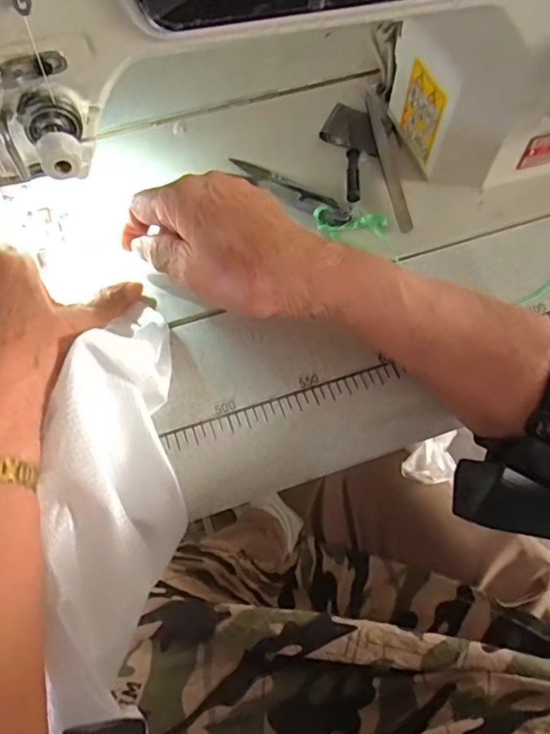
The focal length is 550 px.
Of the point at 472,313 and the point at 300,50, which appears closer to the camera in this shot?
the point at 472,313

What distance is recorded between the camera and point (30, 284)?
0.912 feet

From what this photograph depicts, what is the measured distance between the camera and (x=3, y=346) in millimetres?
253

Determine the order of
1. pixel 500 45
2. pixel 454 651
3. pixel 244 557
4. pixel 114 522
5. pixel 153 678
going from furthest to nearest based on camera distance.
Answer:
pixel 244 557, pixel 153 678, pixel 454 651, pixel 500 45, pixel 114 522

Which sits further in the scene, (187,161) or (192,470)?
(187,161)

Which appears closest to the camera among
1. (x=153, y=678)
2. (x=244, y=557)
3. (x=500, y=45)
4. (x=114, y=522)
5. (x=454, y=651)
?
(x=114, y=522)

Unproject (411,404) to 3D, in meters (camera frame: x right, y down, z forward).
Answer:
(0.079, 0.021, 0.318)

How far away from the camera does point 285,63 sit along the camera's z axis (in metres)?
0.447

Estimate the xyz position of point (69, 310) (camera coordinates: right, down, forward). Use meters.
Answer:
(-0.110, -0.030, 0.294)

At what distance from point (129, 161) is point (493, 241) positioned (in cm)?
25.9

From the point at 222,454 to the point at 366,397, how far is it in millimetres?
87

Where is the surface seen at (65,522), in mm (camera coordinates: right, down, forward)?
(-99, 73, 259)

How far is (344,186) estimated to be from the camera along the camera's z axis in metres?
0.376

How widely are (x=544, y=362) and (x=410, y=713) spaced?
26.7 cm

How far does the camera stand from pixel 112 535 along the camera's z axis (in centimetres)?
25.8

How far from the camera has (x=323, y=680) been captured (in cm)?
39.9

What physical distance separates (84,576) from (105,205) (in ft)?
0.786

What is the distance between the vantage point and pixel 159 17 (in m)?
0.218

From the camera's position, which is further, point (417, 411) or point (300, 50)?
point (300, 50)

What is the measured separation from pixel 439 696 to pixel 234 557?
0.291 meters

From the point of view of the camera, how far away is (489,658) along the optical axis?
366mm

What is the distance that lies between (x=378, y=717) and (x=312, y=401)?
24.5 cm

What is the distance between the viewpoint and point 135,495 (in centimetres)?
28.7
